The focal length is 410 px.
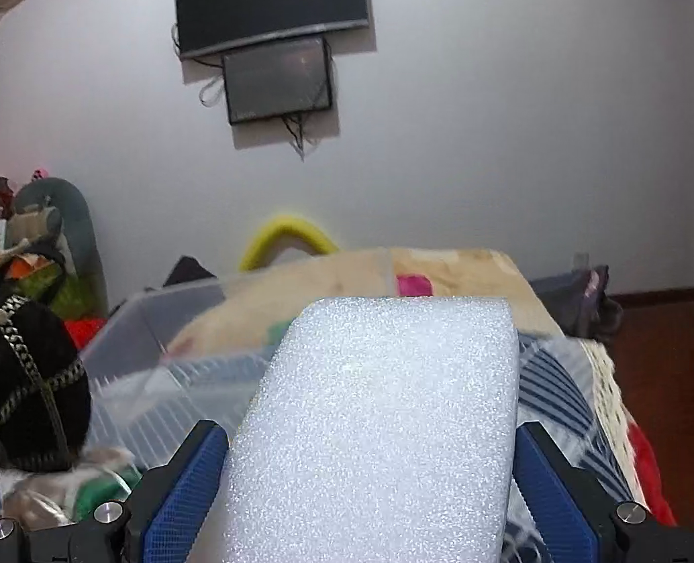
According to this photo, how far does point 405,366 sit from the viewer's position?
0.419 ft

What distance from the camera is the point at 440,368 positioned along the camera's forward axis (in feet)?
0.416

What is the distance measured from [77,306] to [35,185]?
60.4cm

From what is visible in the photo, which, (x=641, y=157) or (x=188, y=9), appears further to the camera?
(x=641, y=157)

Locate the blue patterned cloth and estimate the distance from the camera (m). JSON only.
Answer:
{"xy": [546, 386], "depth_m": 0.258}

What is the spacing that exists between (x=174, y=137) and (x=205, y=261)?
536mm

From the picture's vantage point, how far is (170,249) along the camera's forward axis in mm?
1670

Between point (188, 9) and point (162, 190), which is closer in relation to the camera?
point (188, 9)

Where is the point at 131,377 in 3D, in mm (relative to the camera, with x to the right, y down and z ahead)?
(-199, 83, 338)

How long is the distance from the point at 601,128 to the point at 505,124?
45.3 centimetres

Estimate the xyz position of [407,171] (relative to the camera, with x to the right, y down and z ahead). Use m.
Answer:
(0.228, -0.423, 1.546)

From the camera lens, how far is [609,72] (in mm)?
1329

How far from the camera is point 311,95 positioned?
1.385 m

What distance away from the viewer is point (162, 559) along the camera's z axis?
64mm

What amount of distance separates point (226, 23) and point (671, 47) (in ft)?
6.260

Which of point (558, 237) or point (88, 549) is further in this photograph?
point (558, 237)

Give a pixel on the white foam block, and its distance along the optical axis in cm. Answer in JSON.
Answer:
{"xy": [378, 480], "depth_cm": 9.7}

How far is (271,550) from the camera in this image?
8.6cm

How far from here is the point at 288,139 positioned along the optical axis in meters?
1.511
